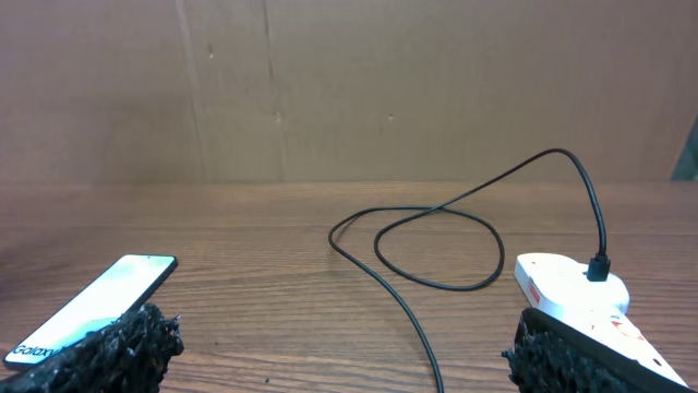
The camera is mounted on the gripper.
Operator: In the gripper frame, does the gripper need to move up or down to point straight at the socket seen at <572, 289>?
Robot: It's down in the gripper's frame.
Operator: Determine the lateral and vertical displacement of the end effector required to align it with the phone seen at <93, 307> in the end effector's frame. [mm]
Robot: Move the gripper 260 millimetres to the left and 182 millimetres down.
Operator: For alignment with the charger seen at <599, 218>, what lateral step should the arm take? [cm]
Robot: Just about 20.7 centimetres to the right.
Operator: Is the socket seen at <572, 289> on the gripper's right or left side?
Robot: It's right for the socket seen at <572, 289>.
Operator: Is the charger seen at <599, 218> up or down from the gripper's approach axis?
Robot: It's down.
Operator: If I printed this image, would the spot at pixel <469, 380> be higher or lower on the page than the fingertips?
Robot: In the image, the spot at pixel <469, 380> appears lower than the fingertips.
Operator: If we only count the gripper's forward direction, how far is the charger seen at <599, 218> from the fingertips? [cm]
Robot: About 18.4 centimetres, forward only.
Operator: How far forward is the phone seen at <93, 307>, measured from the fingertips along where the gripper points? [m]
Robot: Around 0.205 metres forward.
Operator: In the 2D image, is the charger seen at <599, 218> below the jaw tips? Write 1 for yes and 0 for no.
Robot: 0.
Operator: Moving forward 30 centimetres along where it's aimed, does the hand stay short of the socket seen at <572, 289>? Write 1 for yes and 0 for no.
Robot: 0
